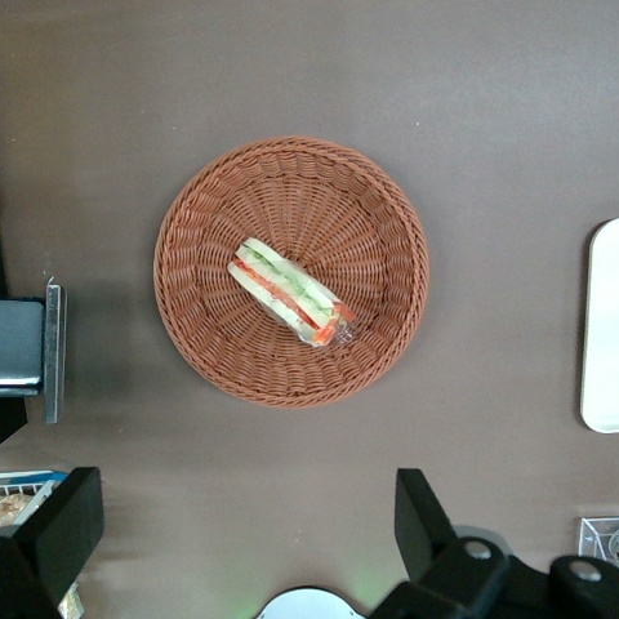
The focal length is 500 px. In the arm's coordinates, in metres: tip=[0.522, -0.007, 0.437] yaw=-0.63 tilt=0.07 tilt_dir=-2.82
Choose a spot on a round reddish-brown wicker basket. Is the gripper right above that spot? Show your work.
Round reddish-brown wicker basket: at (307, 196)
Spot straight below the gripper: (289, 293)
Offset right in the picture ≈ 0.018 m
Offset up in the picture ≈ 0.094 m
Picture right, in the arm's axes = (cos(yaw), sin(yaw)) = (cos(-0.63), sin(-0.63)) = (0.808, -0.589)
Picture up, in the arm's axes = (-sin(yaw), cos(yaw)) = (0.589, 0.808)
Move = offset right × picture right + offset up × picture up = 0.018 × (0.808, -0.589) + 0.094 × (0.589, 0.808) = (0.070, 0.065) m
Goal = tip + move = (0.522, -0.007) + (0.070, 0.065) = (0.592, 0.058) m
Distance to move = √(0.070² + 0.065²) = 0.096 m
Lined up (within 0.02 m)? 0.096 ≥ 0.02, so no
